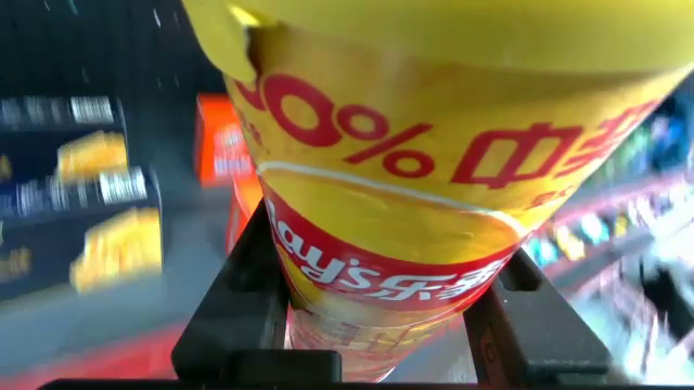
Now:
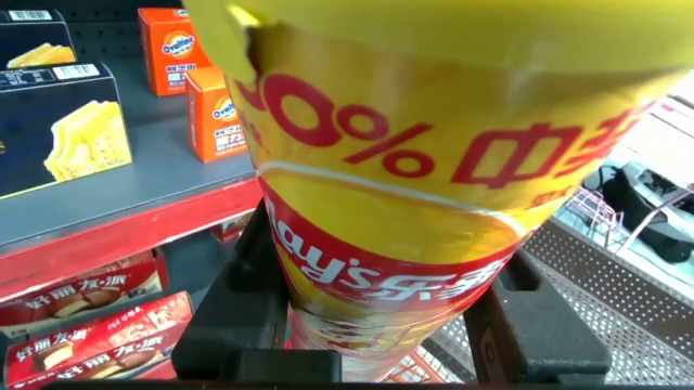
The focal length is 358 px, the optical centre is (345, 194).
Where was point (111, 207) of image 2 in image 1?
[127, 321]
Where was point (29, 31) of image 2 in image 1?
[90, 123]
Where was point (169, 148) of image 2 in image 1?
[202, 249]
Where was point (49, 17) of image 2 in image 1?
[112, 110]
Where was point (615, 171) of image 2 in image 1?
[662, 277]
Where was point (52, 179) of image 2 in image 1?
[74, 281]
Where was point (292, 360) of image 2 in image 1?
on the gripper
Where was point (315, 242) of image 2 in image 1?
on the gripper
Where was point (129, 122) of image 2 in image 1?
[167, 213]
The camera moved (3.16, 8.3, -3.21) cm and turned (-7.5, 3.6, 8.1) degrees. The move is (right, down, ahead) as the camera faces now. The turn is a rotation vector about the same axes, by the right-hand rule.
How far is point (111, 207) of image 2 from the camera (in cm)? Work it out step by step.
Same point in image 1: (127, 321)
Lens distortion: small
Corrected for the turn = (127, 321) rotated by (7.5, -3.6, -8.1) degrees = (122, 305)
Shift in y = 305 − 207 = 98 px
Pixels from centre = 305 − 194 = 111 px
Depth = (focal length × move down − pixels from centre × move ahead) ÷ shift = (358 × 8.3 − 111 × (-3.21)) ÷ 98 = (2971.4 − (-356.31)) ÷ 98 = 3327.71 ÷ 98 = 34.0 cm
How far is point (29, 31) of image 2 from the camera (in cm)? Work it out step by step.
Same point in image 1: (90, 123)
Lens distortion: small
Corrected for the turn = (90, 123) rotated by (7.5, -3.6, -8.1) degrees = (34, 110)
Shift in y = 110 − 31 = 79 px
Pixels from centre = 110 − 194 = -84 px
Depth = (focal length × move down − pixels from centre × move ahead) ÷ shift = (358 × 8.3 − (-84) × (-3.21)) ÷ 79 = (2971.4 − 269.64) ÷ 79 = 2701.76 ÷ 79 = 34.2 cm
